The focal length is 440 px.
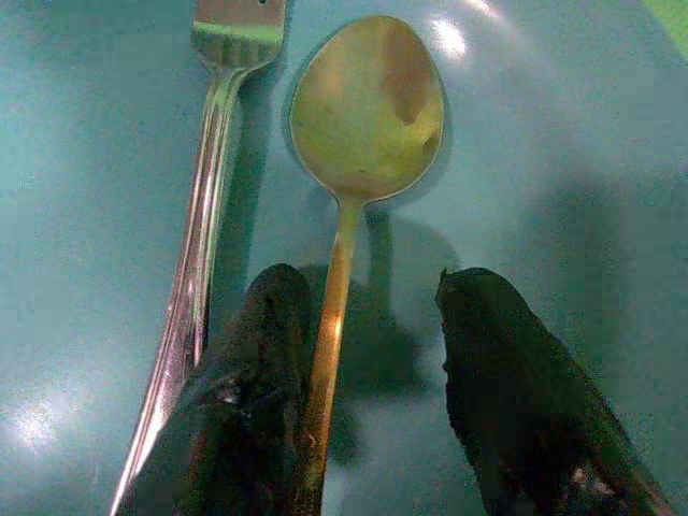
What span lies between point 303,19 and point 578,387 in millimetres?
110

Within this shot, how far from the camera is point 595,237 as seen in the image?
0.111m

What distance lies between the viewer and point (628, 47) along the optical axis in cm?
11.4

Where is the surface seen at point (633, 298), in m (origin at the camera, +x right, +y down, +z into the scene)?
(0.071, 0.010, 0.106)

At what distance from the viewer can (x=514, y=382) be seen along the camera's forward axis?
6.8cm

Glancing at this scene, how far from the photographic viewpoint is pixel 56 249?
0.099m

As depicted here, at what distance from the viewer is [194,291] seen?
9.2 centimetres

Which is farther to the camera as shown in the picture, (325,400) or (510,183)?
(510,183)

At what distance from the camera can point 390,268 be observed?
0.111 m

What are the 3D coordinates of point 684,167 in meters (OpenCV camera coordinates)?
(0.087, -0.022, 0.110)

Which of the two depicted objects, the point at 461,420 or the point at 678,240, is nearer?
the point at 461,420

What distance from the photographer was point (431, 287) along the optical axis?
0.363 feet

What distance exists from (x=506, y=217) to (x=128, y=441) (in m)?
0.102

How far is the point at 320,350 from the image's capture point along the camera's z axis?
93 mm

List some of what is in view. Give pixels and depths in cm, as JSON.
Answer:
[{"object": "spoon", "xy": [367, 96], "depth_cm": 10.9}, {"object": "fork", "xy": [210, 183], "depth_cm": 10.0}]

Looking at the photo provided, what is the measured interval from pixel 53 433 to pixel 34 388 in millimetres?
10
